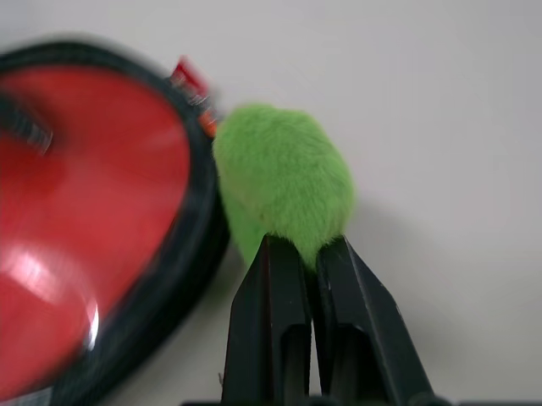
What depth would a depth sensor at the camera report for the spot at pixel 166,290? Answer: 12.8 cm
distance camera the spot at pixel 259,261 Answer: 7.7 cm
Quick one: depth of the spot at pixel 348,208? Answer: 8.3 cm
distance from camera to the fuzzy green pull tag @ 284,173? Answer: 8.3 cm
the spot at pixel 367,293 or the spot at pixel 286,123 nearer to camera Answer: the spot at pixel 367,293
